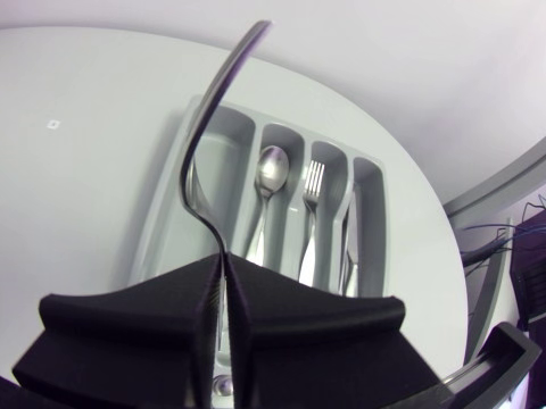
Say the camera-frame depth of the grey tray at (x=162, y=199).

Looking through the camera, the grey tray at (x=162, y=199) is about 22.6cm away.

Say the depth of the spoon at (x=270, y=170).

Looking through the camera, the spoon at (x=270, y=170) is about 31.9cm away.

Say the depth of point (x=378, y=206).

Looking through the camera, point (x=378, y=206) is about 34.3cm away.

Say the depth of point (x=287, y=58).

Looking through the camera, point (x=287, y=58) is about 45.7cm away.

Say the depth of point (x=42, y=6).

Looking through the camera, point (x=42, y=6) is about 25.8cm away.

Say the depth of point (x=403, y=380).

Looking through the camera, point (x=403, y=380) is about 3.2cm away.

